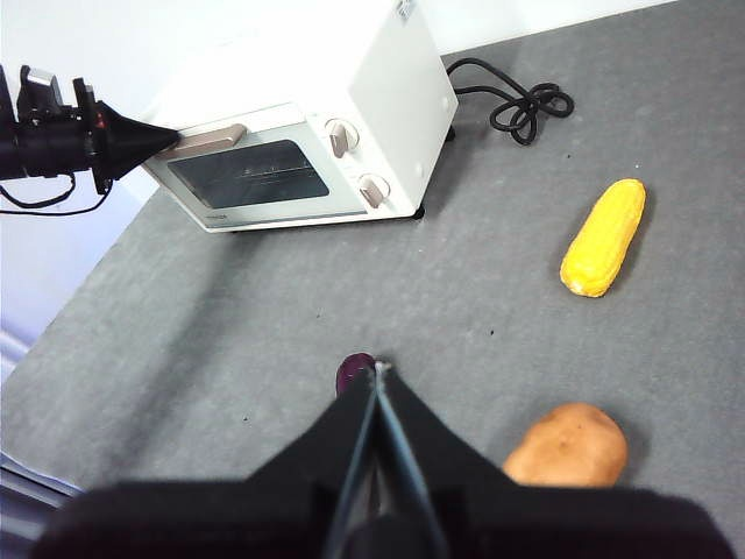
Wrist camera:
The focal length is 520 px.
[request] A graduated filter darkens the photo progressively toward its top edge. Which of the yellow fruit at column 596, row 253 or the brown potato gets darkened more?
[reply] the yellow fruit
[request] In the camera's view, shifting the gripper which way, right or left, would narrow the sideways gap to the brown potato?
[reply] right
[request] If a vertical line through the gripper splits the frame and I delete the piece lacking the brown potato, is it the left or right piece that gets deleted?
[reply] left
